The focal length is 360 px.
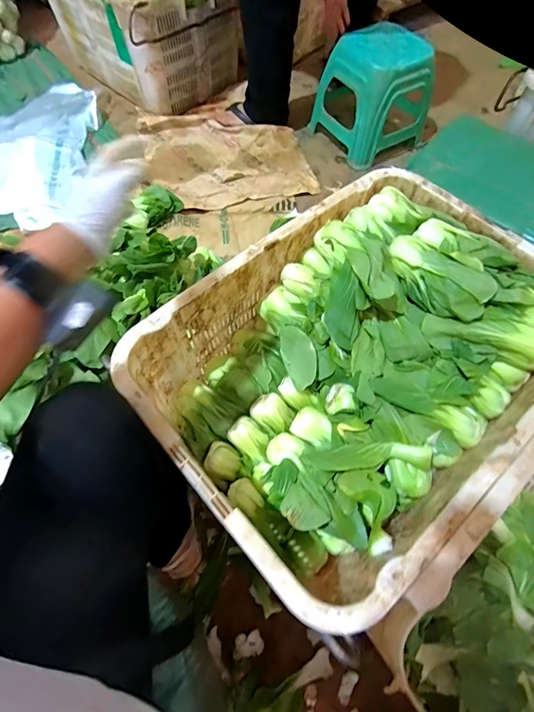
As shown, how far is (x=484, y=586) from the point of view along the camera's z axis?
0.586m

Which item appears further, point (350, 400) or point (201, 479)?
point (350, 400)

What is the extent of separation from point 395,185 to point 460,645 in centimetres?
79.3

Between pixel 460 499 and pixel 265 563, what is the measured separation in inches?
9.31

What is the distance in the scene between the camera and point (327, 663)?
616 millimetres

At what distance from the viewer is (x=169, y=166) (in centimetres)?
119.3

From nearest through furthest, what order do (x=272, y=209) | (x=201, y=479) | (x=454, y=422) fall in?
(x=201, y=479), (x=454, y=422), (x=272, y=209)

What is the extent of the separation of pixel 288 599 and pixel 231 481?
0.248 metres

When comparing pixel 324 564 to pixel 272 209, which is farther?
pixel 272 209

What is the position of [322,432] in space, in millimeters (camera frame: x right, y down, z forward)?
(93, 129, 601)

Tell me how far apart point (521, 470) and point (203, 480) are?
38.2 centimetres

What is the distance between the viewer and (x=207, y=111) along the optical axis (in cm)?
130.6

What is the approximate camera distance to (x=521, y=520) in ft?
2.236

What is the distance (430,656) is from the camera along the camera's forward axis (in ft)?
1.872

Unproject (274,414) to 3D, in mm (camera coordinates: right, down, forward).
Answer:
(13, 103, 632)

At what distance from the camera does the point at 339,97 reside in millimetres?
1289

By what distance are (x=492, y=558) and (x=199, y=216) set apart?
1.080 metres

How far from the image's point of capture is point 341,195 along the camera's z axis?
65.7 cm

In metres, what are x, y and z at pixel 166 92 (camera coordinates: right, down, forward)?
(-0.340, -0.896, 1.216)

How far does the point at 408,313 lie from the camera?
0.627m

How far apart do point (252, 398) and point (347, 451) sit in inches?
7.81

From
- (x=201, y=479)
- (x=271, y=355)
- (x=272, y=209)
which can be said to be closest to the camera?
(x=201, y=479)

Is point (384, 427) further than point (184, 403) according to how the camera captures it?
No
